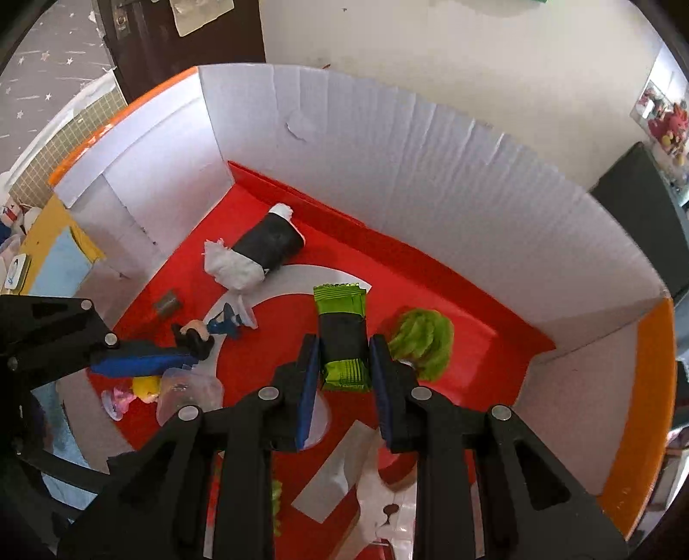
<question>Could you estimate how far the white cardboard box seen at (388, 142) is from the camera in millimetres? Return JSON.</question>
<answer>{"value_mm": 89}</answer>
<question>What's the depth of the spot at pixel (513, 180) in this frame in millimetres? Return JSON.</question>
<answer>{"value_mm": 66}</answer>
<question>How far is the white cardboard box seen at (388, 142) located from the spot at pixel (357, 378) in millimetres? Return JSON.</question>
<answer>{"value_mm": 97}</answer>
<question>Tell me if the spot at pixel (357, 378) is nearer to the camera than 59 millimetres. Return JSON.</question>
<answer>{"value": false}</answer>
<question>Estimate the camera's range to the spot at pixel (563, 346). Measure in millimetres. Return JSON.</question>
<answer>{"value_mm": 100}</answer>
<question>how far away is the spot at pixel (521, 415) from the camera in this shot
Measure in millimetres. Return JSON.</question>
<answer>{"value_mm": 109}</answer>
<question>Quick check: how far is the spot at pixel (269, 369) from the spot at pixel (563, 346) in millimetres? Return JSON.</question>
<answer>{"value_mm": 156}</answer>
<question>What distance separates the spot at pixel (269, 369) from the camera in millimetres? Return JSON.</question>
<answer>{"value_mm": 128}</answer>
